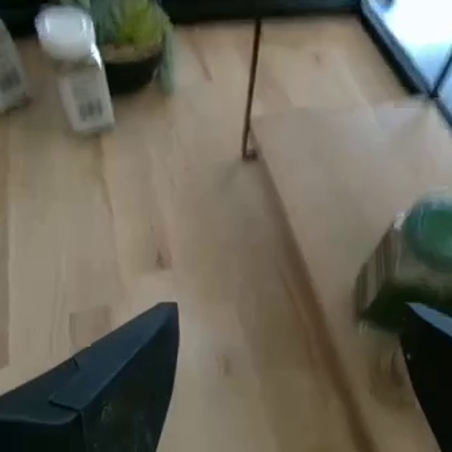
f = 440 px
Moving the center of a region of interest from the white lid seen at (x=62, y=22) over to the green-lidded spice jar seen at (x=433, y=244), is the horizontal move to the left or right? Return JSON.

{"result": "right"}

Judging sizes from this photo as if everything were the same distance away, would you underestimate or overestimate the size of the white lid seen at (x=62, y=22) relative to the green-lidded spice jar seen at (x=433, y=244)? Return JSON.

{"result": "underestimate"}

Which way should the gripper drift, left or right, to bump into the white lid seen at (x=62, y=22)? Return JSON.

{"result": "left"}

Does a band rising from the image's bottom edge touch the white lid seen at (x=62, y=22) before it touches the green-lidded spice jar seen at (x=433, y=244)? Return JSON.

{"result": "no"}

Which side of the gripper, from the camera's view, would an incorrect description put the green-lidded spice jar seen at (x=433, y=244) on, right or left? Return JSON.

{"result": "left"}

